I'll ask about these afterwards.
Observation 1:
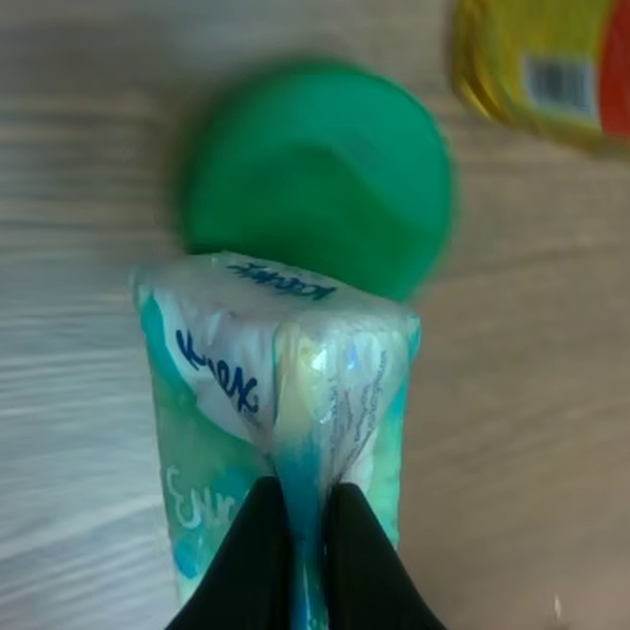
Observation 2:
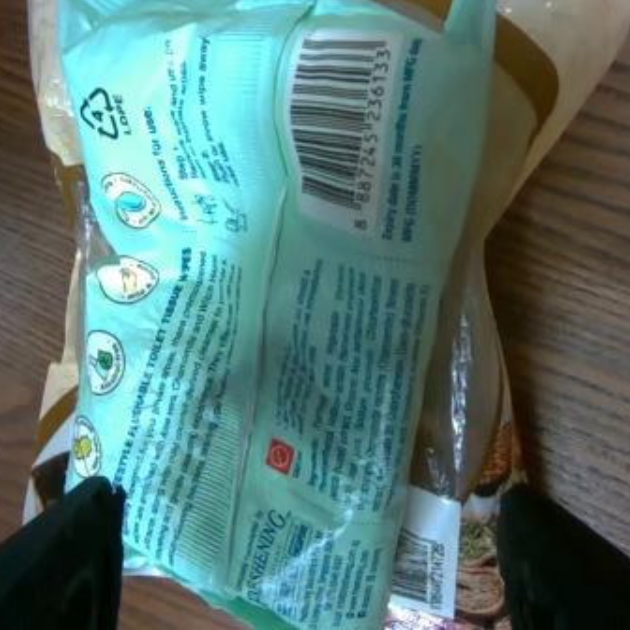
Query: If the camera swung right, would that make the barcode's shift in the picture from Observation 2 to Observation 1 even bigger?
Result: No.
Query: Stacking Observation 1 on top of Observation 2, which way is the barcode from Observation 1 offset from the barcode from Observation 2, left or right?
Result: Right.
